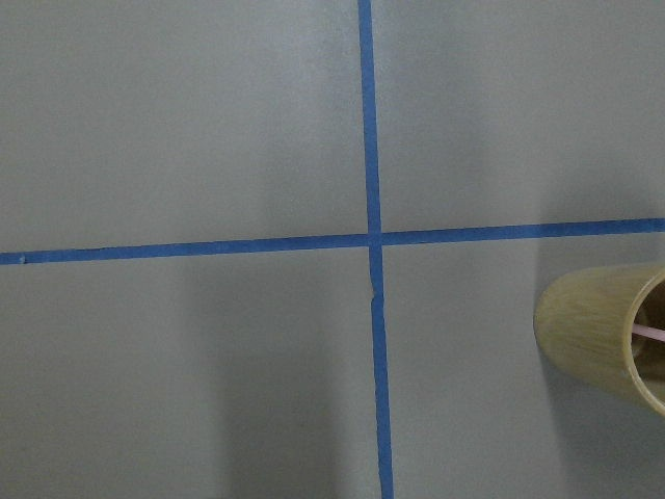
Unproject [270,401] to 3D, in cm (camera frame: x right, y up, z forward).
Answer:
(-4.8, -11.8, 36.8)

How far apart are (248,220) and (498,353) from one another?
0.704ft

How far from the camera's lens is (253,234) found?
1.236 feet

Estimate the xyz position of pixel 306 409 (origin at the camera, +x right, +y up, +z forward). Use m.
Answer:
(-0.021, -0.122, 0.365)

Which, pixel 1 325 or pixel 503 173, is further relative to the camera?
pixel 1 325

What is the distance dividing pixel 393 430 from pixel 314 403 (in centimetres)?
6.2

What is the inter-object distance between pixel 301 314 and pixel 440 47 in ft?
0.767

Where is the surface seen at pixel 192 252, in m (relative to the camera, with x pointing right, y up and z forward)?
(-0.111, -0.003, 0.380)

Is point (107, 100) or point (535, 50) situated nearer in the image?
point (535, 50)

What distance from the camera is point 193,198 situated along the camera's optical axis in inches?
15.05

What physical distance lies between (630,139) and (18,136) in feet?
1.592

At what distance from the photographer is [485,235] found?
1.188ft

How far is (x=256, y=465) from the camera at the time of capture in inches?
14.39

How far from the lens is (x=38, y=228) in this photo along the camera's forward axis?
1.284ft

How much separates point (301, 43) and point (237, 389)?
277mm

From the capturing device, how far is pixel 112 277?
38.4 cm

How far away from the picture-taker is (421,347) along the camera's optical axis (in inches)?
14.21

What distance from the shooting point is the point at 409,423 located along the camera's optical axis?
1.175 feet

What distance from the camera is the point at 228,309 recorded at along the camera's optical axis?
0.375 meters

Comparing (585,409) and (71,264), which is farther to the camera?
(71,264)

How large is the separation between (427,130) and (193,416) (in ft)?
0.937
